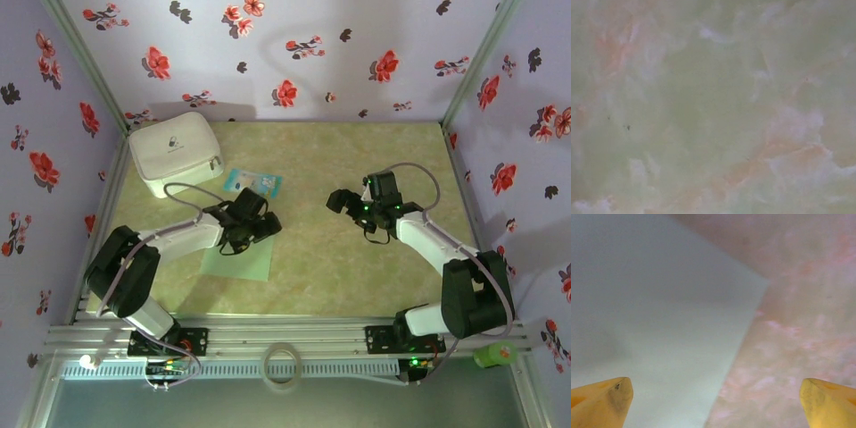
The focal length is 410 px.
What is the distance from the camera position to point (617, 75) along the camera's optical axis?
0.236m

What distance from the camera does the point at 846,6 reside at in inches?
6.38

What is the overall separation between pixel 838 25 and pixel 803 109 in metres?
0.037

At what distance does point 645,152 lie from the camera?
228 mm

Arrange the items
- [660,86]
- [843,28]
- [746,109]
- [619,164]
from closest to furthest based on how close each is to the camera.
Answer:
[843,28] → [746,109] → [660,86] → [619,164]

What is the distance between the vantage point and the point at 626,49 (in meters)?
0.230

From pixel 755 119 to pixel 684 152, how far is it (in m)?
0.045

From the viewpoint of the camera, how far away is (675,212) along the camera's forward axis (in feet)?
0.722

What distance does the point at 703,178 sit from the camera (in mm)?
208

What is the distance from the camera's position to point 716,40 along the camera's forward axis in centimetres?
19.7

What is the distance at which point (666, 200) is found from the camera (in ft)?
0.731

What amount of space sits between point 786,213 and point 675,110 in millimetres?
75

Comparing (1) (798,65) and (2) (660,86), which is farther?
(2) (660,86)

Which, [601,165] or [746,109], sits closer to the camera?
[746,109]

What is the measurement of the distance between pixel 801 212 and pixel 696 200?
0.183 ft

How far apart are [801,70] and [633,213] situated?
0.129 metres

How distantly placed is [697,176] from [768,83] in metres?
0.062

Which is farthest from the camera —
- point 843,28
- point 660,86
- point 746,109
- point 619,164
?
point 619,164

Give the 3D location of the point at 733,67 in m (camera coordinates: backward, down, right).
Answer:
(-0.193, -0.019, 0.009)

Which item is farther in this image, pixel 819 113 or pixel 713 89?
pixel 713 89

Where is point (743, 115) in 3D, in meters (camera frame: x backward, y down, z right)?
(-0.192, 0.004, 0.014)

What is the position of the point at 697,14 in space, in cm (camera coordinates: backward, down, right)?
(-20.1, -4.6, -0.8)

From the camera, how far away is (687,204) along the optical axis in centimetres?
21.5
